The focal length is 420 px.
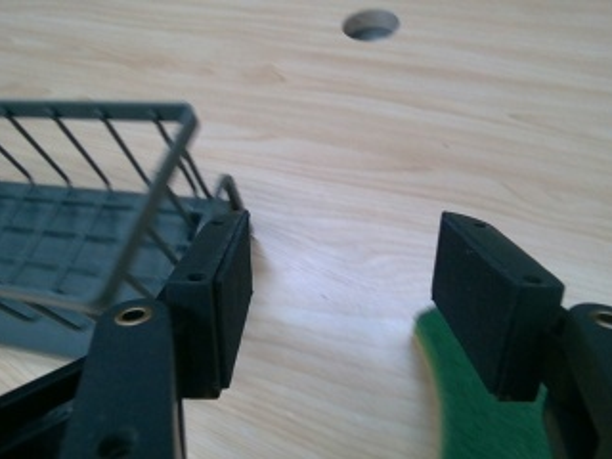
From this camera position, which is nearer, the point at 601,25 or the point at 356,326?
the point at 356,326

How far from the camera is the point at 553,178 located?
0.817 ft

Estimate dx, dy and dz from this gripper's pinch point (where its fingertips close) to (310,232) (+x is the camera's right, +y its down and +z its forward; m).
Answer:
(-0.007, -0.005, 0.140)

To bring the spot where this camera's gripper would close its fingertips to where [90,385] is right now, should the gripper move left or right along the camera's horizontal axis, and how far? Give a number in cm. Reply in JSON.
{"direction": "left", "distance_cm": 3.8}

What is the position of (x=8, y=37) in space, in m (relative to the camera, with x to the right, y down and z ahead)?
(-0.321, -0.208, 0.448)

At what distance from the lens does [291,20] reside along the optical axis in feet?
1.276

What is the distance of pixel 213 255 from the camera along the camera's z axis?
82mm

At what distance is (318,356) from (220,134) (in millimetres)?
184

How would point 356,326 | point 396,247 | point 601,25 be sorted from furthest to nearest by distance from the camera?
point 601,25, point 396,247, point 356,326

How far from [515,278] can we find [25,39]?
1.773ft

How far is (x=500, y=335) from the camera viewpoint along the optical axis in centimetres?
7.5

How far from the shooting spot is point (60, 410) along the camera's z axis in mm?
63

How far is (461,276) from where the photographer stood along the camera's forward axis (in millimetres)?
88

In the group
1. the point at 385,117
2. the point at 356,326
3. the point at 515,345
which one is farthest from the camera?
the point at 385,117

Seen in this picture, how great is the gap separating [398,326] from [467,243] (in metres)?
0.136

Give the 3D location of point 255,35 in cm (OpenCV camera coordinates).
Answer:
(-4.7, -17.9, 38.2)

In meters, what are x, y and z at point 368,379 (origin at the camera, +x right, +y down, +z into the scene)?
(0.030, 0.073, 0.201)

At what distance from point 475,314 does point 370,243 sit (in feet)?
0.523

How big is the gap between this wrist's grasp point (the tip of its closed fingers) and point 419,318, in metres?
0.093

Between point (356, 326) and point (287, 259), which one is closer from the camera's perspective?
point (356, 326)

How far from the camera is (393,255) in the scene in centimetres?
23.6

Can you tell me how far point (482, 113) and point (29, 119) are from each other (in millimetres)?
371

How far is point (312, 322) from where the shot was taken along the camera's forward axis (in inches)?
8.71

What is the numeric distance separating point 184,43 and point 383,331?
1.080 ft

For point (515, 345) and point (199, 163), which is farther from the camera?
point (199, 163)

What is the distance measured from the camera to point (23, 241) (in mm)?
234

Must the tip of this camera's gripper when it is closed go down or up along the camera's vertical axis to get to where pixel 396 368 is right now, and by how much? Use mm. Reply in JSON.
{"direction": "down", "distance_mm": 61}
